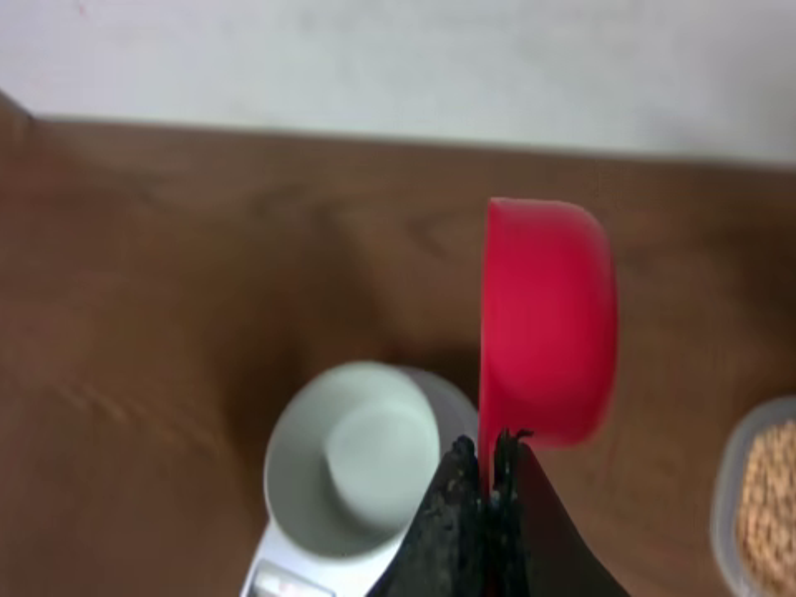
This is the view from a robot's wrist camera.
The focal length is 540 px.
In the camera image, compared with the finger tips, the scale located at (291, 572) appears lower.
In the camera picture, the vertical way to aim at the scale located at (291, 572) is down.
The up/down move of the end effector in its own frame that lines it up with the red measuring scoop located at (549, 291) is 2.9 centimetres up.
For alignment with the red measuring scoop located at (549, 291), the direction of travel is right.
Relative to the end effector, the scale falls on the left.
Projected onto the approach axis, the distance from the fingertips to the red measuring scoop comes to 2.3 centimetres.
